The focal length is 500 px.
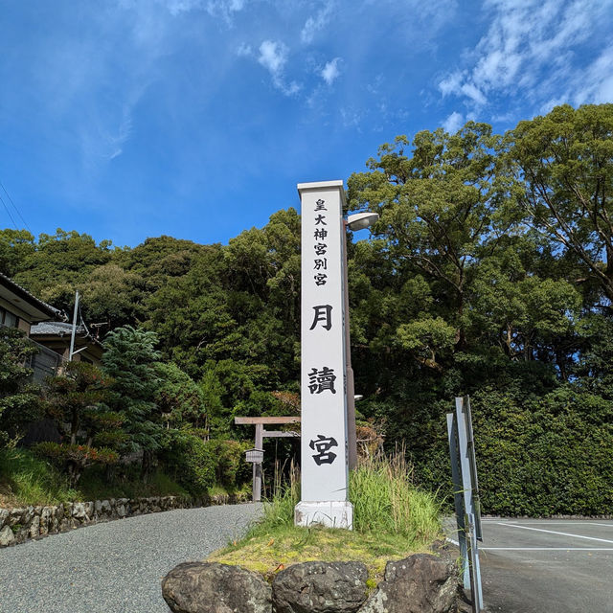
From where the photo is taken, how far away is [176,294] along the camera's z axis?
18359 mm

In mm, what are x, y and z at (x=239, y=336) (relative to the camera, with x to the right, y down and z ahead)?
(-2271, 1029, 17016)

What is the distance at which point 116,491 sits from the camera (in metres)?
8.89

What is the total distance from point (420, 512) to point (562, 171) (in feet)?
35.5

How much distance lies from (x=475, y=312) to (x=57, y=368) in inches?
402

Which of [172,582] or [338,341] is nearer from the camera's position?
[172,582]

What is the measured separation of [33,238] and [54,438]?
23.1 meters

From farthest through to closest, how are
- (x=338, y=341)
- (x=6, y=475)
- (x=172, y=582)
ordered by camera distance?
(x=6, y=475)
(x=338, y=341)
(x=172, y=582)

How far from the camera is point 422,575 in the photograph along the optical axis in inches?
109

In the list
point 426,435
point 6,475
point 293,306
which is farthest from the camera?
point 293,306

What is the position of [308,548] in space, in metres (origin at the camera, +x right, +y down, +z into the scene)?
(0.02, 1.57, 3.25)

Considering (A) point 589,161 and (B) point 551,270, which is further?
(B) point 551,270

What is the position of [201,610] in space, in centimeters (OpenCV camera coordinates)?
(-58, 167, 274)

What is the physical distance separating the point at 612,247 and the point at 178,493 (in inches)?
482

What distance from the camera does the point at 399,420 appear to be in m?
14.3

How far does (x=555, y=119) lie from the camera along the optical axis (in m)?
12.3

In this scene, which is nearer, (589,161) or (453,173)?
(589,161)

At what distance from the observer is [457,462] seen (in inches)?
136

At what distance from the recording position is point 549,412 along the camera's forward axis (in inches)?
485

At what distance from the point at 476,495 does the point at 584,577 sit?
2.27 m

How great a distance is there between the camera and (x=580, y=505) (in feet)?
37.1

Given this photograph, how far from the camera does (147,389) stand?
968 centimetres

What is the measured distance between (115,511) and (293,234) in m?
10.7
